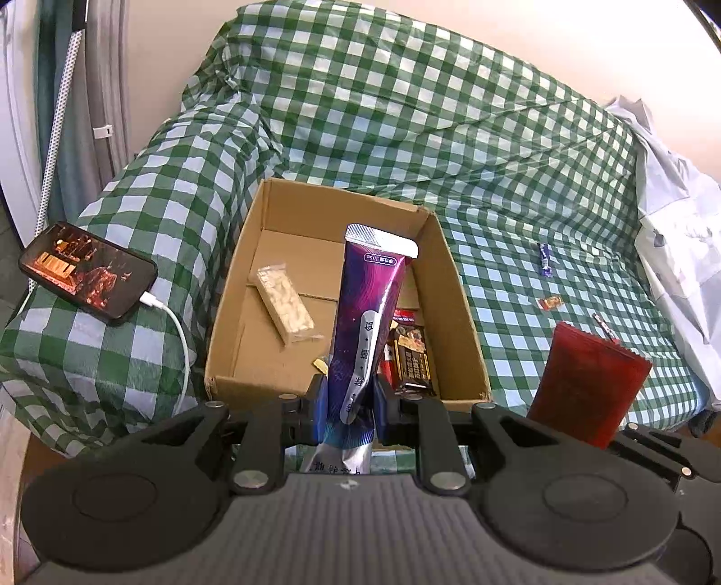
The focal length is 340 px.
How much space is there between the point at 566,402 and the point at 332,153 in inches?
27.67

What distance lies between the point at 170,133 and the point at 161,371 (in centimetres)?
41.4

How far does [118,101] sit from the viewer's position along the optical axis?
2.158ft

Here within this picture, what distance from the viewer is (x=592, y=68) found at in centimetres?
64.9

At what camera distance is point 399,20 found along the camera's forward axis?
544 mm

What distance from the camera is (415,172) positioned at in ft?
2.37

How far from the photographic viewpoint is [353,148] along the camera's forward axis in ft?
2.30

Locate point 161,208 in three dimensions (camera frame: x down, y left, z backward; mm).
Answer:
(-108, 222, -337)

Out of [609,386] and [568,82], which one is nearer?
[609,386]

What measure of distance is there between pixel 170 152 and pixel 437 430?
1.644 ft

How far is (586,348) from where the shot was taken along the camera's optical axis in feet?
0.43

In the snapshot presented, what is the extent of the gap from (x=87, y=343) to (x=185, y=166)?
290 mm

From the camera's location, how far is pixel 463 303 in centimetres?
40.0

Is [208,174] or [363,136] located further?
[363,136]

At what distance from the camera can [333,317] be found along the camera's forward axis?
46.6 centimetres

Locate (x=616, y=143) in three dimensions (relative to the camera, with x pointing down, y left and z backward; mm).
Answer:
(-487, -823, -705)

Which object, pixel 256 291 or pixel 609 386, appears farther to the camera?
pixel 256 291
